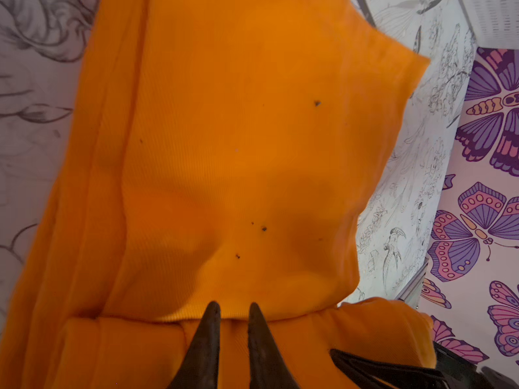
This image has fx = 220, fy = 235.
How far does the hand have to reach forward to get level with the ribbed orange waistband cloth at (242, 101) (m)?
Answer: 0.052 m along the approach axis.
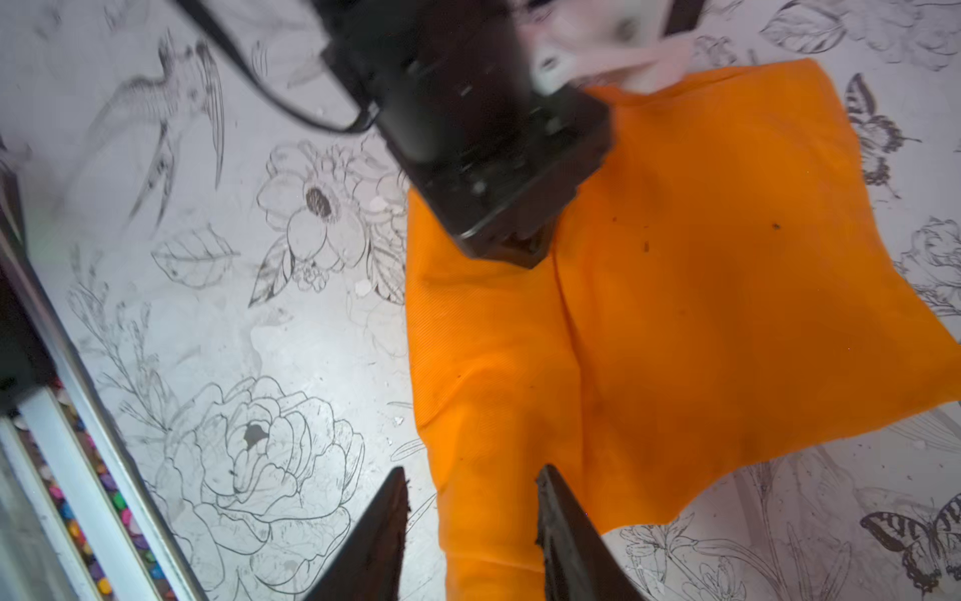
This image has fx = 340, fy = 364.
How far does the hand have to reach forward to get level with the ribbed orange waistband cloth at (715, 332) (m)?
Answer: 0.121 m along the approach axis.
